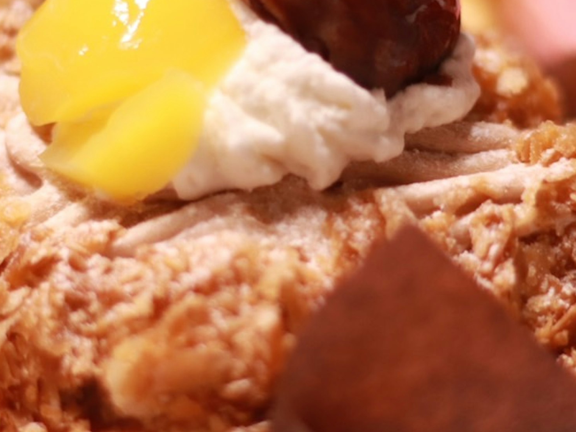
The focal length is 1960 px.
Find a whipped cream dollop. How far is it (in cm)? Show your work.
Position in the image: (303, 106)
Edge pixels: (24, 124), (473, 101)
Span in pixels = √((473 − 24)² + (124 − 101)²) = 450 px
Actual span ≈ 4.2 cm
Distance = focal length × actual span / span in pixels = 1960 × 4.2 / 450 = 18.3 cm
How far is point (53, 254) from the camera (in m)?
0.184
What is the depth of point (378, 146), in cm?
18.7
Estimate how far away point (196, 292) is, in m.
0.179
